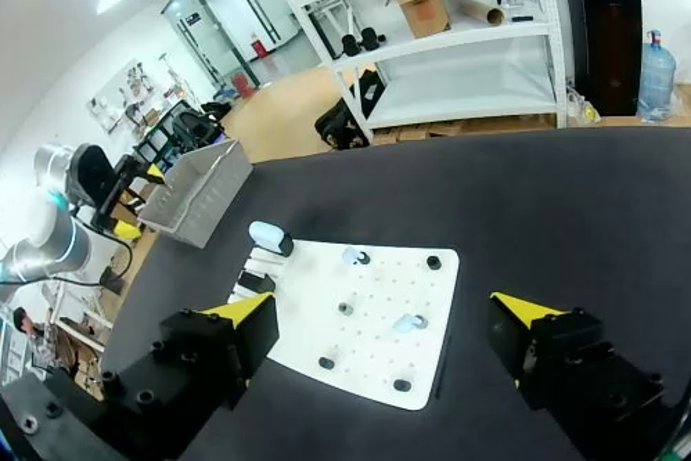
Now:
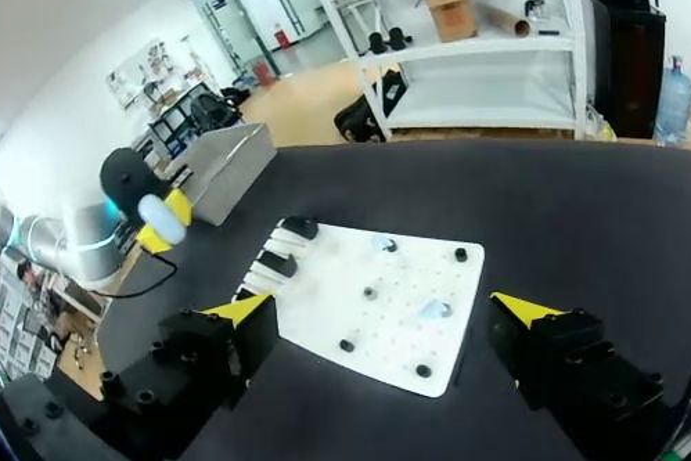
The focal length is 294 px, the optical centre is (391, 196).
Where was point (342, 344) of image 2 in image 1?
[322, 361]
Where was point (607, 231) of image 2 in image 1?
[589, 225]
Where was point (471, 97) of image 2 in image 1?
[450, 90]
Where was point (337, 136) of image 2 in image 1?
[318, 142]
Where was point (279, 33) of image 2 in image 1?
[255, 43]
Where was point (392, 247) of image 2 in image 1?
[364, 259]
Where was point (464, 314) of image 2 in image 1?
[440, 325]
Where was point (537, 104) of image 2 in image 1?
[517, 91]
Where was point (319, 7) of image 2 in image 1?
[291, 14]
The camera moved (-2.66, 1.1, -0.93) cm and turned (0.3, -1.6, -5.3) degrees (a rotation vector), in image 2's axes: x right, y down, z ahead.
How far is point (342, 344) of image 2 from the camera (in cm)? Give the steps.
Match in image 1: (322, 361)
Lens distortion: too large to triangulate
Depth by eye: about 25.1 cm
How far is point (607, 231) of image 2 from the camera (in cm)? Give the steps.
Match in image 1: (589, 225)
Lens distortion: too large to triangulate
Depth by eye: about 24.7 cm
